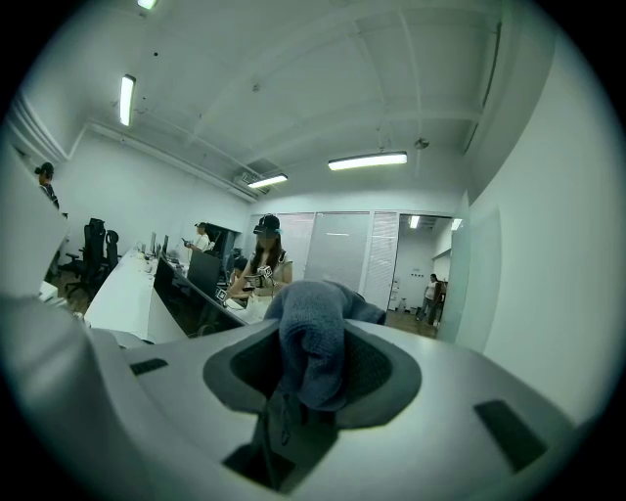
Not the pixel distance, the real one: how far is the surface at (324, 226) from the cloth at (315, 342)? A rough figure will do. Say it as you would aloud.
Ten feet
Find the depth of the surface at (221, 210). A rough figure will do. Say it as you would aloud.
Twelve feet
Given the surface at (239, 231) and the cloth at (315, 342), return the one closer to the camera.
The cloth at (315, 342)
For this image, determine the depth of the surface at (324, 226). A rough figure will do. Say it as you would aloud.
Ten feet
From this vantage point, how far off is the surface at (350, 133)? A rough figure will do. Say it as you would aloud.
Seven feet
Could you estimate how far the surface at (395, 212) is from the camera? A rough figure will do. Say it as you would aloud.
Seven feet
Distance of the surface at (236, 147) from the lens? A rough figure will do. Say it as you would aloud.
Nine feet
